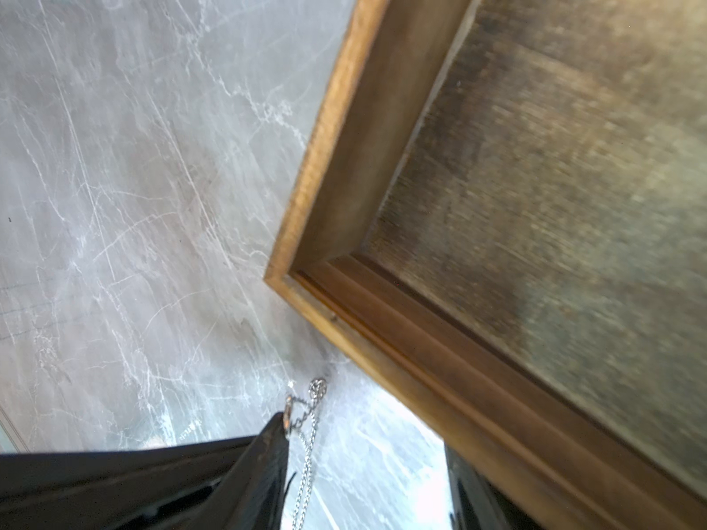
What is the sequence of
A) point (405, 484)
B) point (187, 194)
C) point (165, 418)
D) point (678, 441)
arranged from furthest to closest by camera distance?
point (165, 418) → point (187, 194) → point (405, 484) → point (678, 441)

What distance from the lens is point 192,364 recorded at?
0.545ft

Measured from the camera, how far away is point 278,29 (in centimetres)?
10.4

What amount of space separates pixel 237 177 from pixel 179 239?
0.051 m

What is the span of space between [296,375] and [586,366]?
10.2 centimetres

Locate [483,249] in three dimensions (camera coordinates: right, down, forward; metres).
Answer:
(0.037, -0.004, 0.082)

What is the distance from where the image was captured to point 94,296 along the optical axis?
0.692 feet

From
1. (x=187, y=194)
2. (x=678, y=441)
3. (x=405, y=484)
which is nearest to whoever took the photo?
(x=678, y=441)

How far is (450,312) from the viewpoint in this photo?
9.0 centimetres

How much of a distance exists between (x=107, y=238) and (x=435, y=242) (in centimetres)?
20.1

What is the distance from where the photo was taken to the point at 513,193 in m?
0.075

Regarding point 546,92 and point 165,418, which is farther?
point 165,418

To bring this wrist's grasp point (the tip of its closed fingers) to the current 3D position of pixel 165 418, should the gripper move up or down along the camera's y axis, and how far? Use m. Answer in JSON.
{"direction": "down", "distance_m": 0.040}

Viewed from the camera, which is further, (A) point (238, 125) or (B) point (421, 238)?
(A) point (238, 125)

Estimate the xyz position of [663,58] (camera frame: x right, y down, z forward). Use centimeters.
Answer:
(6.4, -4.0, 5.7)

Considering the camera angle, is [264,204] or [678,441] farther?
[264,204]

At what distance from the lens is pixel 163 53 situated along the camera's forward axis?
136 millimetres

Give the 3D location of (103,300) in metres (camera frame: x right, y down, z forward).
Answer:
(-0.165, 0.022, 0.205)

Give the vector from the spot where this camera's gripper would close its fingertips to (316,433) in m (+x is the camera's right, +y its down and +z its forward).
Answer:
(-0.021, 0.018, 0.033)

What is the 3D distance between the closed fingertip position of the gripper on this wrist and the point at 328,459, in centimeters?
4.4

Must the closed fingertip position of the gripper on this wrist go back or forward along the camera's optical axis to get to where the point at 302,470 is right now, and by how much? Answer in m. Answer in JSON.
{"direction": "forward", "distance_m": 0.041}

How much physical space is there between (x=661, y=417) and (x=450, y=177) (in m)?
0.075

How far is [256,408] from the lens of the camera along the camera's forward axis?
146 millimetres

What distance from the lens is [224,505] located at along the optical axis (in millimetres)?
64

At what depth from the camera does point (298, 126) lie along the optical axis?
107mm

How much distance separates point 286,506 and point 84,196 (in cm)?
20.7

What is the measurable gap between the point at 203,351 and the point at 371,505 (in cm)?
10.5
